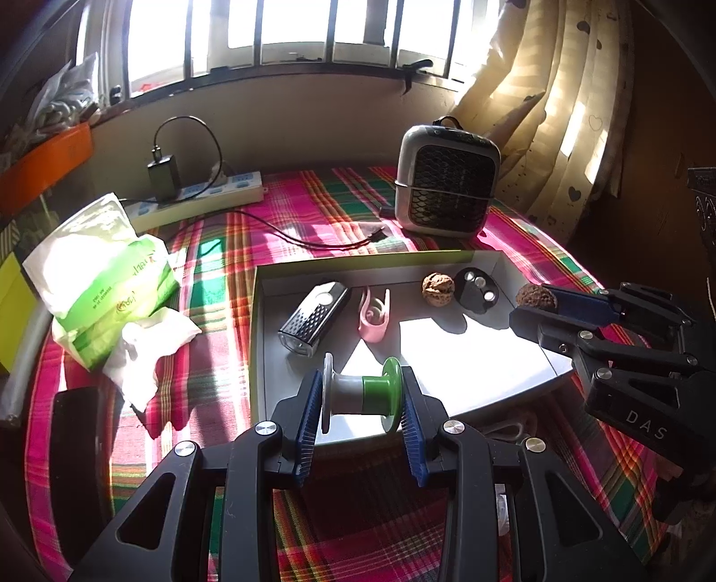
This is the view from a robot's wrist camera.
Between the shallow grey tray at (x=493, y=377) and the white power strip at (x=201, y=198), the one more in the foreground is the shallow grey tray.
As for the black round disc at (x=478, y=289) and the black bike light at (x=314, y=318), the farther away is the black round disc.
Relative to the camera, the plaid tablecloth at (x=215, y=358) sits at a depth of 18.6 cm.
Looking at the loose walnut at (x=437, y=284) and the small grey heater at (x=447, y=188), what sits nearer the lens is the loose walnut.
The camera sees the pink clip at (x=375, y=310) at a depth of 21.4 cm.
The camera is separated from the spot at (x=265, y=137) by 44.6 cm.
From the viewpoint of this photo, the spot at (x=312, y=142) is 48.5 cm away.
